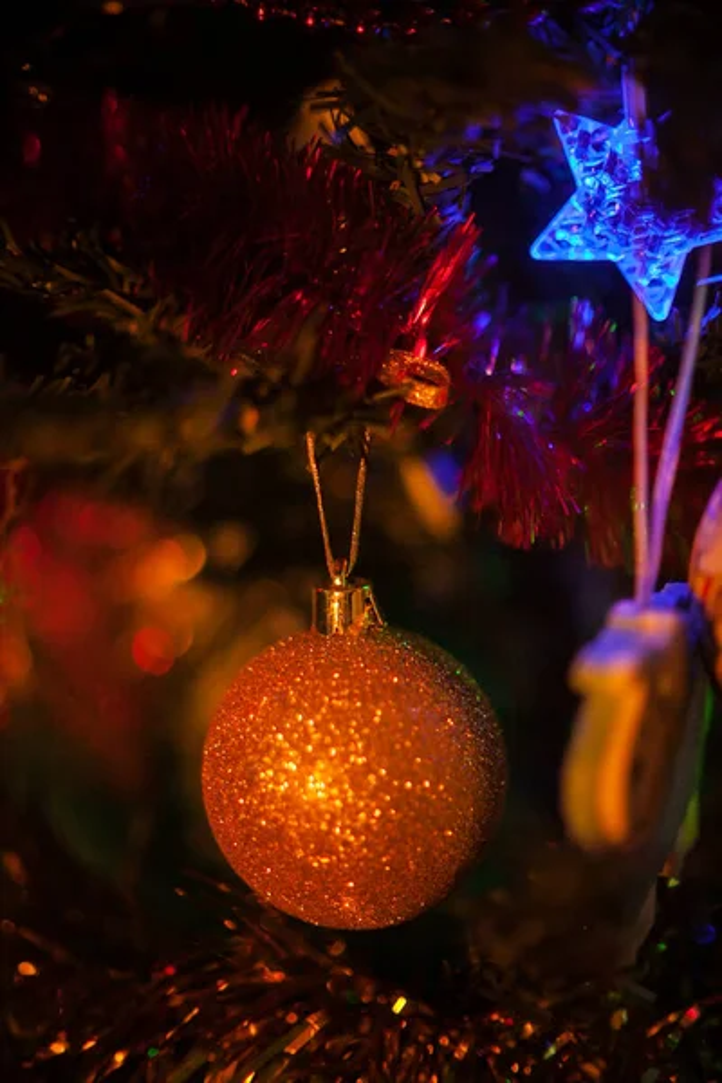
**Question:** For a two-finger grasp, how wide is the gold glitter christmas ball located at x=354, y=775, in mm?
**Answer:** Side to side, the width of the gold glitter christmas ball located at x=354, y=775 is about 58 millimetres.

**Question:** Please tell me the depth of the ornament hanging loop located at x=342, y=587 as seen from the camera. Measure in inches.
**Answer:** In this image, the depth of the ornament hanging loop located at x=342, y=587 is roughly 12 inches.

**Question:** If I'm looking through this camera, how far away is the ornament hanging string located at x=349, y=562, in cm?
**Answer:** In camera coordinates, the ornament hanging string located at x=349, y=562 has a depth of 30 centimetres.

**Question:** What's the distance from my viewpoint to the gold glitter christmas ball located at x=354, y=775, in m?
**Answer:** The range from the camera to the gold glitter christmas ball located at x=354, y=775 is 0.27 metres.

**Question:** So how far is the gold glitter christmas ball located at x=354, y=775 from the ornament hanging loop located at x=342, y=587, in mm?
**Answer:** The actual distance between the gold glitter christmas ball located at x=354, y=775 and the ornament hanging loop located at x=342, y=587 is close to 40 millimetres.

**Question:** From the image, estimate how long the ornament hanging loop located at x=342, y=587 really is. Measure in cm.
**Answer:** The length of the ornament hanging loop located at x=342, y=587 is about 4 centimetres.

